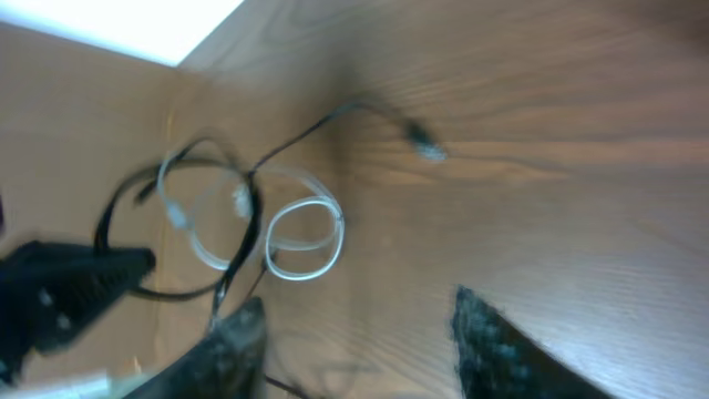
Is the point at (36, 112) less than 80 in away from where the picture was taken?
yes
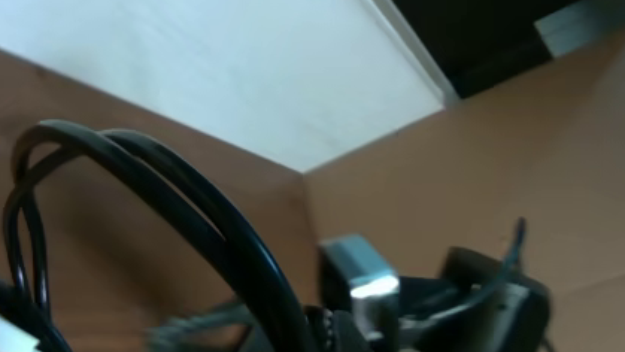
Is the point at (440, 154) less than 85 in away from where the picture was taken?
yes
